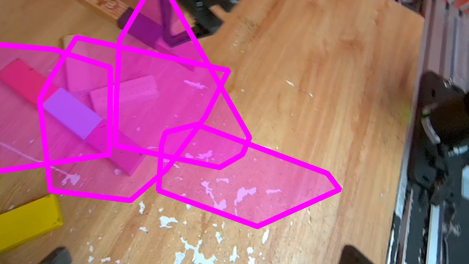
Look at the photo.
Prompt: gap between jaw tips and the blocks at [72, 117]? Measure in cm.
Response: 24.7

